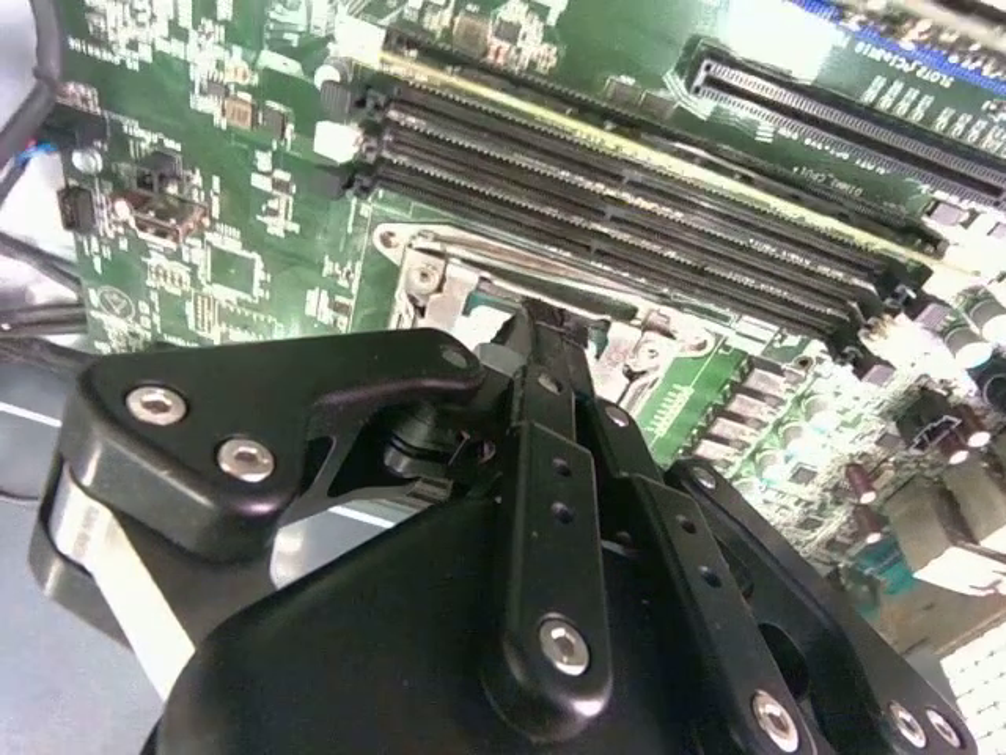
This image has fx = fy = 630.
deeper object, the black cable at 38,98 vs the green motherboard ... green motherboard
